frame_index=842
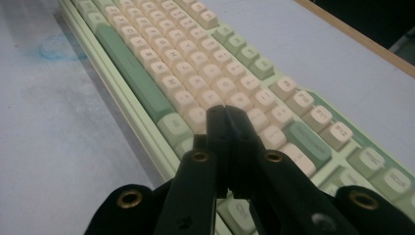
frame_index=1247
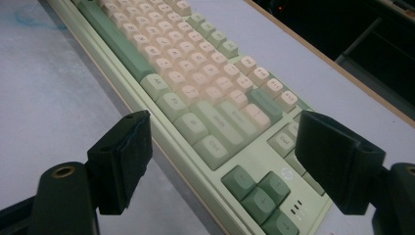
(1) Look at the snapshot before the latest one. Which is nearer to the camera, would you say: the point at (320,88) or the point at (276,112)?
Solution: The point at (276,112)
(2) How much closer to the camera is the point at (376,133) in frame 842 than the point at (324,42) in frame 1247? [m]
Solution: 1.312 m
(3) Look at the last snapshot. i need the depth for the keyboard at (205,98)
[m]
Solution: About 0.182 m
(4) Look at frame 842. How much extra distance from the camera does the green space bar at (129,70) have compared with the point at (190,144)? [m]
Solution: About 0.030 m
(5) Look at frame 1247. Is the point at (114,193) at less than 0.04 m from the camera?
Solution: No
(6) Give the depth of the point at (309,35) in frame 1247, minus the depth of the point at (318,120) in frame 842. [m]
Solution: 1.455 m
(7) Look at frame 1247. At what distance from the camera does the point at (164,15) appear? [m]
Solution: About 0.240 m
